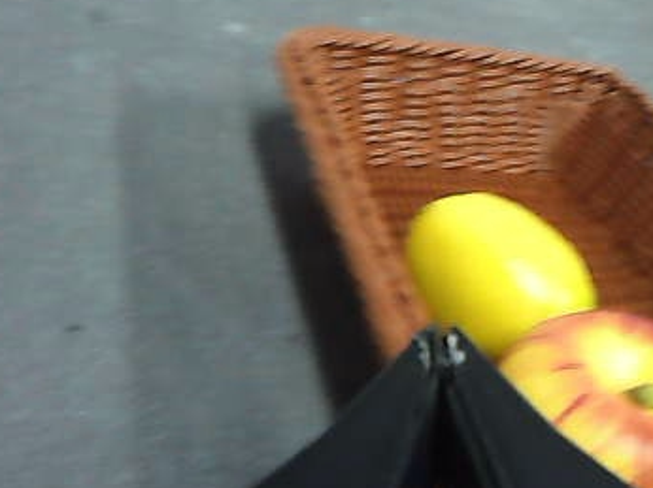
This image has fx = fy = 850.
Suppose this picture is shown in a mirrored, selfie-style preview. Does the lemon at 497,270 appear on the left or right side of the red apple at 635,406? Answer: right
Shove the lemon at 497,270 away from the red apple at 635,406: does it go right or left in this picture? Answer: left
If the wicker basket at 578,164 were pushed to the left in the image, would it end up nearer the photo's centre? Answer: yes
